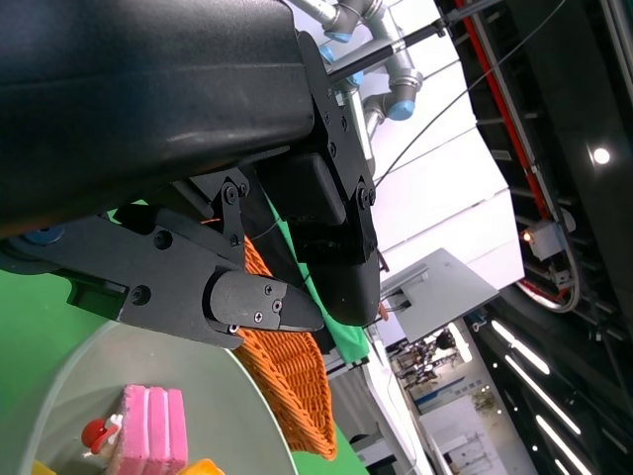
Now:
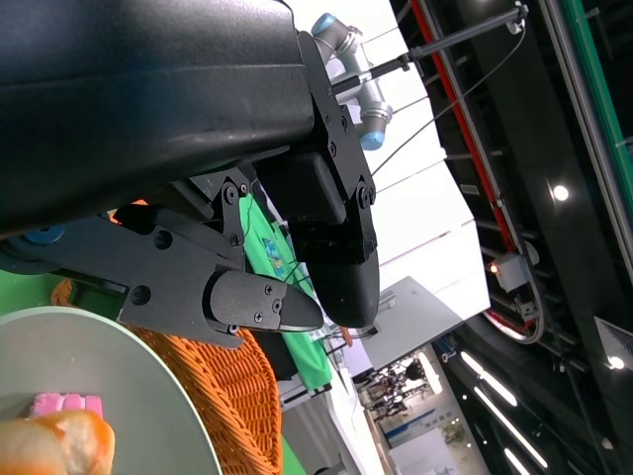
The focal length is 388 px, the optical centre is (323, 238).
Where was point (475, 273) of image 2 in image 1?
[509, 243]
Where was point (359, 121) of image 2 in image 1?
[388, 90]
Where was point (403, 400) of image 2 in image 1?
[433, 368]
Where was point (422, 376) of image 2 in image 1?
[453, 345]
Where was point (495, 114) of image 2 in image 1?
[529, 74]
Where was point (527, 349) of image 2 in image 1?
[561, 318]
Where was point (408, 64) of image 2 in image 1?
[444, 30]
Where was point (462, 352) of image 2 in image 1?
[493, 321]
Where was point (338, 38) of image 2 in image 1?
[365, 2]
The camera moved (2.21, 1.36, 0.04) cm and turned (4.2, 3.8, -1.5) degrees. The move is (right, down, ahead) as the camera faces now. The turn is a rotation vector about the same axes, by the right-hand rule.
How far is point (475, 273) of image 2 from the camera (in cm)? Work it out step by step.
Same point in image 1: (509, 243)
Lens distortion: small
With the camera's turn undone = (509, 243) rotated by (-4.2, -3.8, 1.5) degrees = (478, 275)
Parallax in x = 478 − 475 = 3 px, too small to triangulate
Estimated depth ≈ 228.6 cm
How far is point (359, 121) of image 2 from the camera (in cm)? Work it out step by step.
Same point in image 1: (388, 90)
Lens distortion: small
With the camera's turn undone = (388, 90) rotated by (-4.2, -3.8, 1.5) degrees = (364, 124)
Parallax in x = 364 − 359 = 5 px, too small to triangulate
Estimated depth ≈ 161.3 cm
